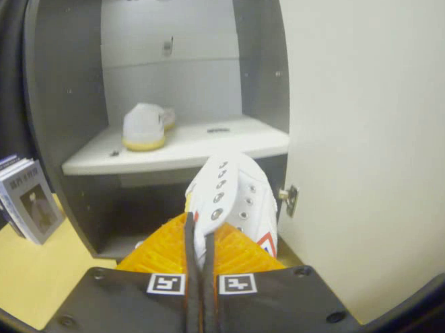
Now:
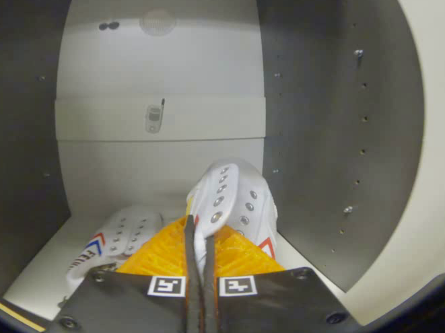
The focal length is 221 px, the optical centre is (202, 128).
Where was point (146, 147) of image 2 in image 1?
[162, 67]
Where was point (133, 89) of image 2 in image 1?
[153, 34]
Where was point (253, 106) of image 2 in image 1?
[228, 41]
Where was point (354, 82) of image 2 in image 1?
[269, 13]
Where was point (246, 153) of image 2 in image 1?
[226, 70]
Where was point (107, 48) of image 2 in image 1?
[133, 12]
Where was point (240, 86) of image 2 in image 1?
[219, 29]
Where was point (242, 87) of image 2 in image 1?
[221, 30]
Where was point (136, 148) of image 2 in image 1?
[156, 68]
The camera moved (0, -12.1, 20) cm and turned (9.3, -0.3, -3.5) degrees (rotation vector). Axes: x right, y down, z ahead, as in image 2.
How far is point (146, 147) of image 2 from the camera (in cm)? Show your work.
Same point in image 1: (162, 67)
Lens distortion: too large to triangulate
Estimated depth ≈ 32.2 cm
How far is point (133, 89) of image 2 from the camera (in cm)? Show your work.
Same point in image 1: (153, 34)
Lens distortion: too large to triangulate
Estimated depth ≈ 31.5 cm
